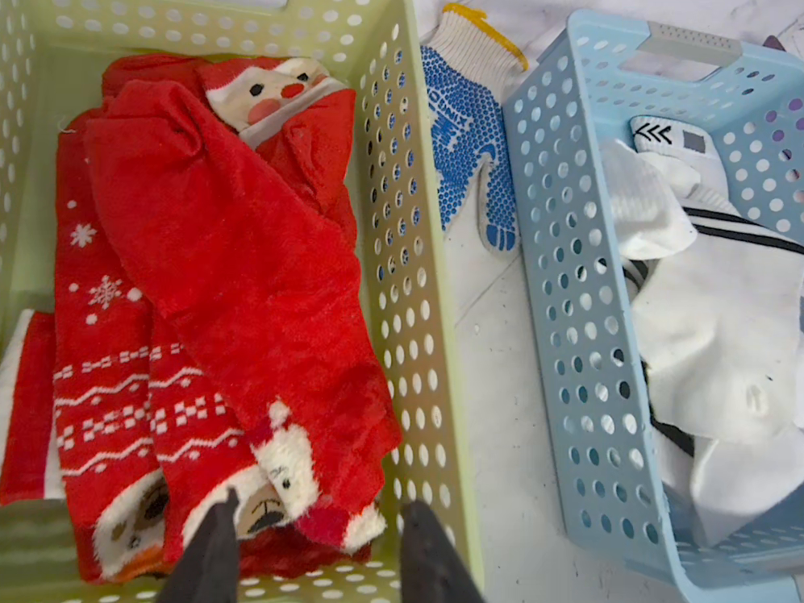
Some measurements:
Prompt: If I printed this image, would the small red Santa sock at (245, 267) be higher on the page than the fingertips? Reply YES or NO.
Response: YES

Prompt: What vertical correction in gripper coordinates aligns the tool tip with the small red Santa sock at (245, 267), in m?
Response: down: 0.037 m

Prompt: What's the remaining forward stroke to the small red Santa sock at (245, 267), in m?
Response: about 0.145 m

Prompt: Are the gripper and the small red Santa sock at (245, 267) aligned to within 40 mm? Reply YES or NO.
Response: NO

